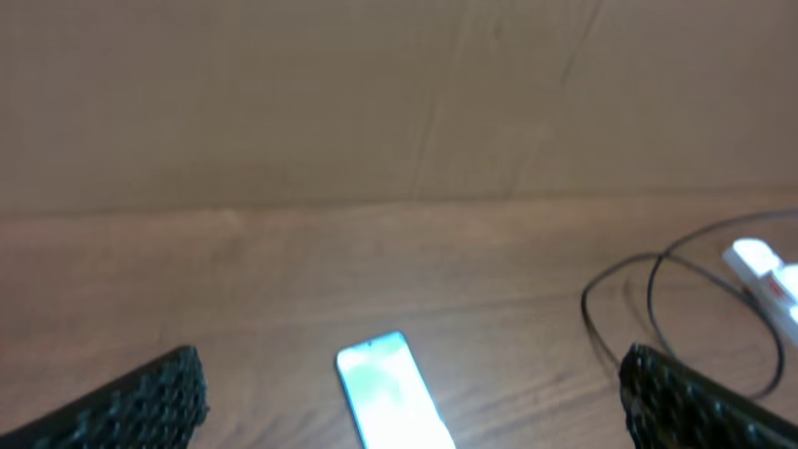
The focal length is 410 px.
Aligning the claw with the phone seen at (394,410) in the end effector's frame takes 0.5 centimeters to the left and 25.0 centimeters down.
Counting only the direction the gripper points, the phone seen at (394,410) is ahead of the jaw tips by 19.2 centimeters.
